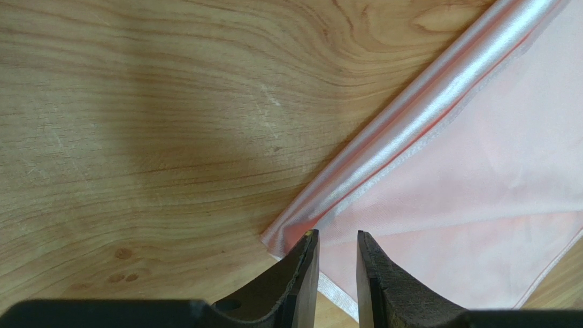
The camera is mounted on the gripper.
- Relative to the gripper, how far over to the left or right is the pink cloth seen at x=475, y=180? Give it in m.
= right: 0.086
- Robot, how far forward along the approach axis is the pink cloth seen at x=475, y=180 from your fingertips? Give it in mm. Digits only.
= 68
